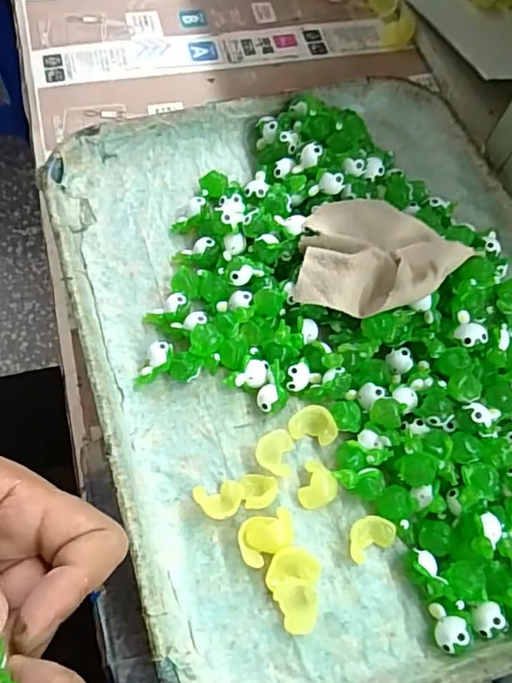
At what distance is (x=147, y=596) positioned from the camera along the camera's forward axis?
0.217 metres

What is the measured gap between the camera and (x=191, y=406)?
0.919 ft

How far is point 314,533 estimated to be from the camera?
256 mm

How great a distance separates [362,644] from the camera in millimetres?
234

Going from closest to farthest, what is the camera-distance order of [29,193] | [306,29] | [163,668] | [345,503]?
[163,668] < [345,503] < [306,29] < [29,193]

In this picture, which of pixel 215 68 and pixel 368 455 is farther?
pixel 215 68

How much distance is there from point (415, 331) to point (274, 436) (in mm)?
94

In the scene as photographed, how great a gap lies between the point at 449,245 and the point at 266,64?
22.9cm

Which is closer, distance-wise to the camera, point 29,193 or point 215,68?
point 215,68

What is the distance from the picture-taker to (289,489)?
26.6 centimetres

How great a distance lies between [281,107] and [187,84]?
84 millimetres

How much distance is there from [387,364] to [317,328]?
0.041 m

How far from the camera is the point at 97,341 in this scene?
0.908ft

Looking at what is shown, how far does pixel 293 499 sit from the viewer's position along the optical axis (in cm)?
26.3

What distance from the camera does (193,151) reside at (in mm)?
369

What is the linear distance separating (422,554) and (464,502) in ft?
0.100

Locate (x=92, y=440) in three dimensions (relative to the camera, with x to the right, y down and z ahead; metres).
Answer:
(-0.083, 0.050, 0.270)

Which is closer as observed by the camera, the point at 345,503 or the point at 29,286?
the point at 345,503

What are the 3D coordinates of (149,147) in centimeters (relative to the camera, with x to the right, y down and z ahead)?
(-6.9, -12.3, 36.1)

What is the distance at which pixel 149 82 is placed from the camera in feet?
1.336

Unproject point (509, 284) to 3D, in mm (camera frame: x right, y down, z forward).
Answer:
(141, -31, 324)

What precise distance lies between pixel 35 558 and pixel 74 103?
1.016 feet

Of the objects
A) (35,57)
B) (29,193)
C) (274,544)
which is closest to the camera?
(274,544)
